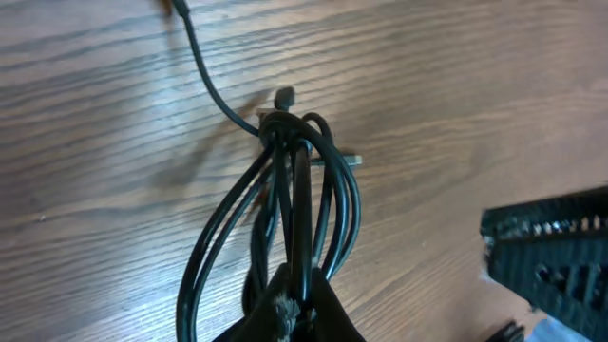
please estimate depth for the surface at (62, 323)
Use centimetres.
roughly 19.4 centimetres
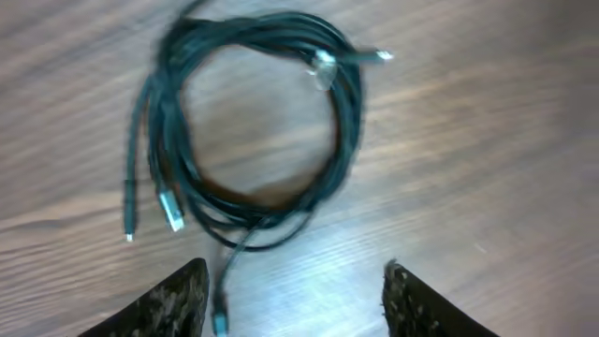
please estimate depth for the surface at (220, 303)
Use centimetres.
roughly 22.2 centimetres
